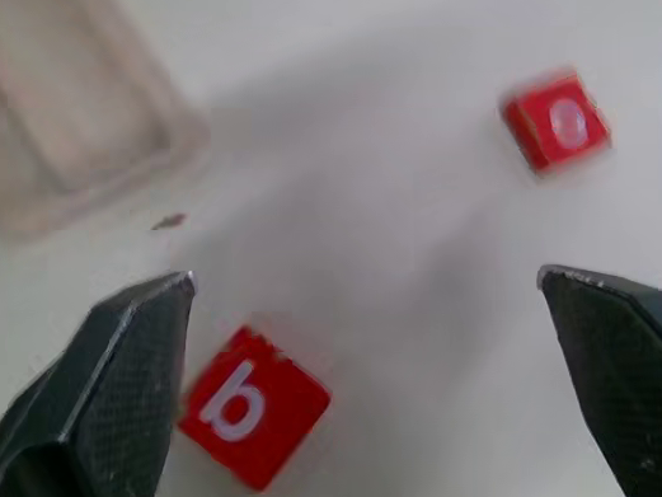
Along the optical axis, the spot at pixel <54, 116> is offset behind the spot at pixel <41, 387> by 82 mm.
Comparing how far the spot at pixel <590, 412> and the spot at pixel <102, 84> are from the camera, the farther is the spot at pixel <102, 84>.
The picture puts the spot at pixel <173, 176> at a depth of 148 mm.
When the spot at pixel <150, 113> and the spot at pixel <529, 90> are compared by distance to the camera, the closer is the spot at pixel <150, 113>.
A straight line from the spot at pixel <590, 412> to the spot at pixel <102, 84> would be 151 mm long.
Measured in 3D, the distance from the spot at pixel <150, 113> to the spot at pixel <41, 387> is 108 mm.
